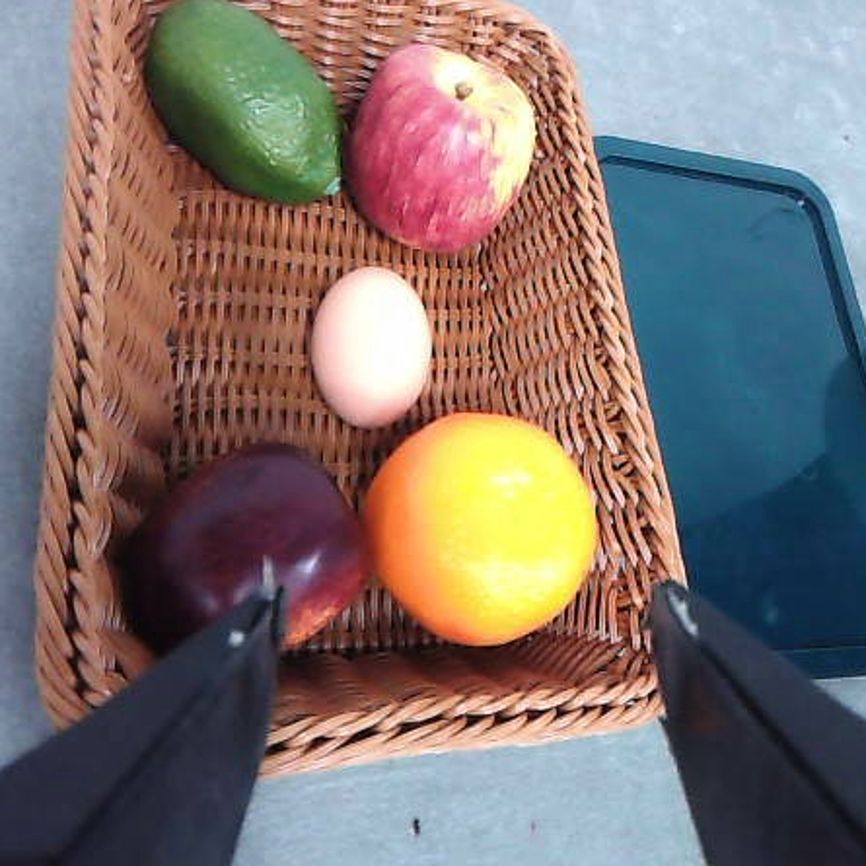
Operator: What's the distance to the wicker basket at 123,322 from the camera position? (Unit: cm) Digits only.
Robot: 27.8
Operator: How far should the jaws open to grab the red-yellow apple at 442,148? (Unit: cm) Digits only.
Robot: 6.7
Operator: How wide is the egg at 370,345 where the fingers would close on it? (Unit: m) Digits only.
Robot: 0.042
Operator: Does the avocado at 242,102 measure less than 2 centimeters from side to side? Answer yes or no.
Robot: no
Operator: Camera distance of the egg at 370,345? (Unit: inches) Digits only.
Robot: 12.1
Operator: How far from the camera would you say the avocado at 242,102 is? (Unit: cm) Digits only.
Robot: 31.6
